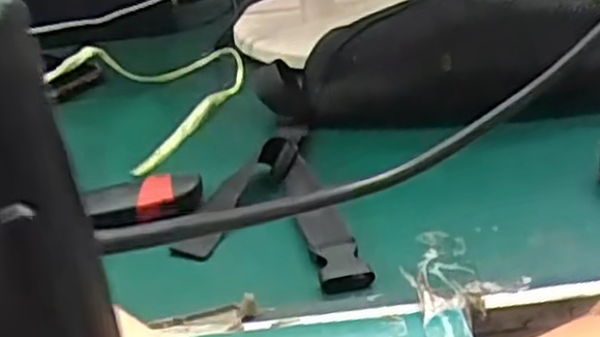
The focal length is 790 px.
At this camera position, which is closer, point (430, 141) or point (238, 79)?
point (430, 141)

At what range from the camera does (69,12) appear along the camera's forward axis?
0.788 metres

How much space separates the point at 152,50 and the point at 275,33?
16.0 cm

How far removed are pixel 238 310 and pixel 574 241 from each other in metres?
0.209

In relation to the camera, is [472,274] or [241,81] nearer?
[472,274]

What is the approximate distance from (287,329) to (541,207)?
7.86 inches

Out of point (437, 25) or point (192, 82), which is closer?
point (437, 25)

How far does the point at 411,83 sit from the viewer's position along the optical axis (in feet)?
1.949

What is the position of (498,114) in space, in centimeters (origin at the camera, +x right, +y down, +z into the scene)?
(8.3, -2.3, 33.2)

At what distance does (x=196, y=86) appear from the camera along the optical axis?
706 millimetres

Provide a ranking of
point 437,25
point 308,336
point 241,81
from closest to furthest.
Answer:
point 308,336, point 437,25, point 241,81

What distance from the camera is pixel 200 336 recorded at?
0.410 m

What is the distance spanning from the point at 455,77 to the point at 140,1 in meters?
0.350

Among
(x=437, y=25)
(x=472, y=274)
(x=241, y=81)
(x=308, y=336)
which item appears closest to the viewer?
(x=308, y=336)

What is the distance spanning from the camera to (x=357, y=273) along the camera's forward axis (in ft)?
1.454

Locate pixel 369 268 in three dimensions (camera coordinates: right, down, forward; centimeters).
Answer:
(4.0, 5.7, 44.7)

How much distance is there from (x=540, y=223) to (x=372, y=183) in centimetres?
23.2

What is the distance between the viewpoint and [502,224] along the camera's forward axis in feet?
1.609

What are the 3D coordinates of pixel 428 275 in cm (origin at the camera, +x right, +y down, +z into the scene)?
(7.3, 6.1, 44.8)

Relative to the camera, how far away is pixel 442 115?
23.82 inches

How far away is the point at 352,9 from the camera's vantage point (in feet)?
2.639

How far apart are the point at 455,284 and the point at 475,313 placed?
2.4 centimetres

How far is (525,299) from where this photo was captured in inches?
16.88
